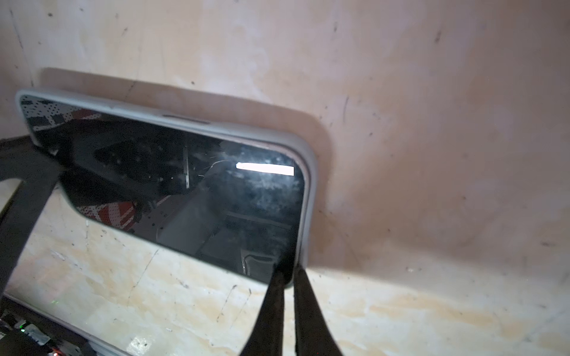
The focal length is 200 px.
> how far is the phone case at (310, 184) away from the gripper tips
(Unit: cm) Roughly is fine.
5
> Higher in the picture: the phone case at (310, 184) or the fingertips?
the phone case at (310, 184)
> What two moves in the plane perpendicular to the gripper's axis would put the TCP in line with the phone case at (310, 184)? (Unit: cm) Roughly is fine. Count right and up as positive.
[1, 5]
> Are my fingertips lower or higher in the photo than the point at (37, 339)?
higher
